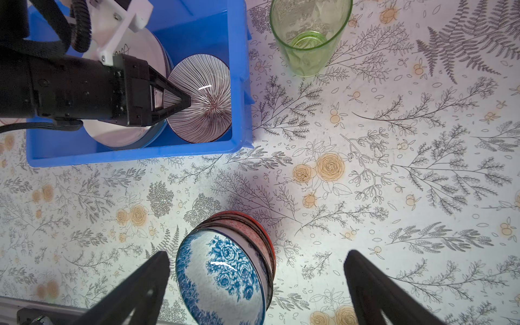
I need to know whether the purple-striped bowl near (208,98) is less than 19 centimeters from the hand's fingertips. (yes/no)
Answer:
No.
Straight-line distance, gripper fingertips to the blue rose-print bowl near (222,275) in centimetres? Digits only.
Answer:
18.4
Tell me how the hand must move, in its own frame, to be at the bright blue bin near (239,84). (Unit: centimetres) Digits only. Count right and up and forward as positive.
Answer:
[-1.7, 6.5, 15.3]
